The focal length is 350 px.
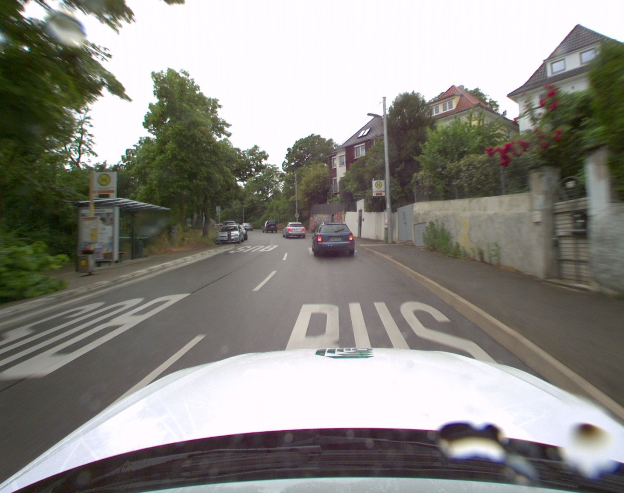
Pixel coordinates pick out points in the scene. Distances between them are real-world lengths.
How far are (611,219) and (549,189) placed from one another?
6.24 feet

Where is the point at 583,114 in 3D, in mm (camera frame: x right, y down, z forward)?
(5403, -2576, 6327)

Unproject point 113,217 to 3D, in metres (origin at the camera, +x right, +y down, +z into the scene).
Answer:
(-7.40, -1.12, 13.74)

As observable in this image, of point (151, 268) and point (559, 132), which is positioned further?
point (151, 268)

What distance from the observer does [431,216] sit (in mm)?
14385

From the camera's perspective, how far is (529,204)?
7.48 m

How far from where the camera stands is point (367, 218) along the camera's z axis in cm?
2674

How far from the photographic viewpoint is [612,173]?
5.37 m

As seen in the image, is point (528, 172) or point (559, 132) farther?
point (528, 172)

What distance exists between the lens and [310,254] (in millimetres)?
16206

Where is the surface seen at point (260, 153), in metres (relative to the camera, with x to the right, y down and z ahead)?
(-4.36, -8.14, 30.57)

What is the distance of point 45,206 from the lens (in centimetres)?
1704

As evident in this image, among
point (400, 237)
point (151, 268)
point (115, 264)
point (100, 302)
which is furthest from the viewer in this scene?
point (400, 237)

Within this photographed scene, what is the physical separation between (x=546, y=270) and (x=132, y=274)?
1110 centimetres

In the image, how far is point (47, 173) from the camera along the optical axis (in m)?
15.9

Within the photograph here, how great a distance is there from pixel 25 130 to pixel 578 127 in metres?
13.0

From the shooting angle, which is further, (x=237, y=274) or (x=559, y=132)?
(x=237, y=274)

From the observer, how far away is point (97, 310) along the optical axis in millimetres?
7069

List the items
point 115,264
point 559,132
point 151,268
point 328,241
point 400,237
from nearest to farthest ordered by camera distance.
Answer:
point 559,132, point 151,268, point 328,241, point 115,264, point 400,237

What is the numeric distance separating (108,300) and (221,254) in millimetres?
10277

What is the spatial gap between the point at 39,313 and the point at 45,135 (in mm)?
4638

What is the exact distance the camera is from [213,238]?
93.6 feet

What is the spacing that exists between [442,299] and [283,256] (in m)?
9.37
